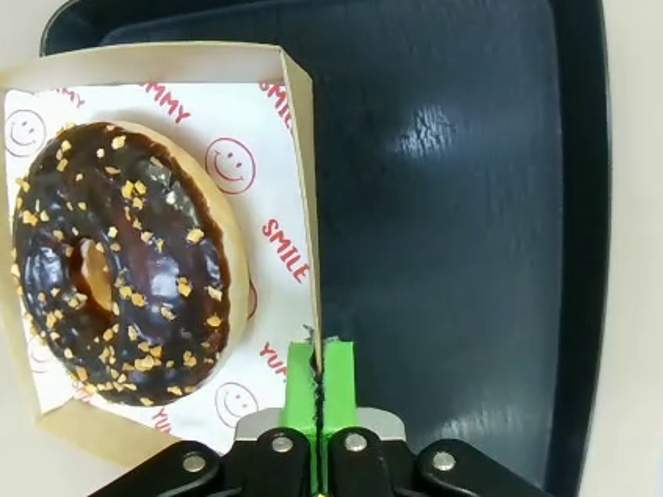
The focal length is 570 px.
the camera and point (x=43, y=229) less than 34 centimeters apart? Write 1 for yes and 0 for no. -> 1
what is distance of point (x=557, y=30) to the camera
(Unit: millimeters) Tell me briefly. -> Along the camera's viewing axis, point (x=557, y=30) is 264 millimeters out.
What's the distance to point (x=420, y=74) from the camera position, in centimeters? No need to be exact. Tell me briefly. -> The range from the camera to point (x=420, y=74) is 28 centimeters.
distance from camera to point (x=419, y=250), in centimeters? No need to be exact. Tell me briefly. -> In this image, the depth of point (x=419, y=250) is roughly 31 centimeters.
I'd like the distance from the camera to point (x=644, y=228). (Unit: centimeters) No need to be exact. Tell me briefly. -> The range from the camera to point (x=644, y=228) is 30 centimeters.
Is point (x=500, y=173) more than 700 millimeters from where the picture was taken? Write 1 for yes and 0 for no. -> 0
